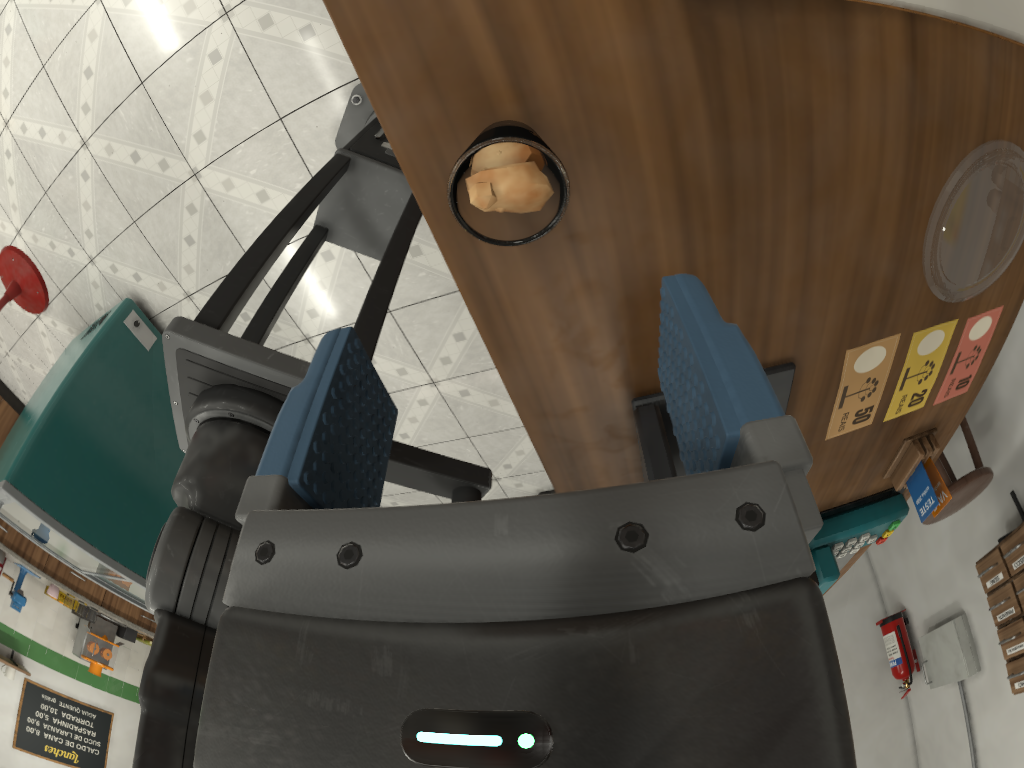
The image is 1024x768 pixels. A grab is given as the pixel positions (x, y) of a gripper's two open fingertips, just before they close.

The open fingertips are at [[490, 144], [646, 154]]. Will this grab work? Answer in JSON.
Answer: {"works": false, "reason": "finger_hits_object"}

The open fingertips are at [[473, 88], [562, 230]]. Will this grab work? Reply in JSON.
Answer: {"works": true}

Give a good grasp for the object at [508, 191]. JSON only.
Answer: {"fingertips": [[430, 170], [585, 171]]}

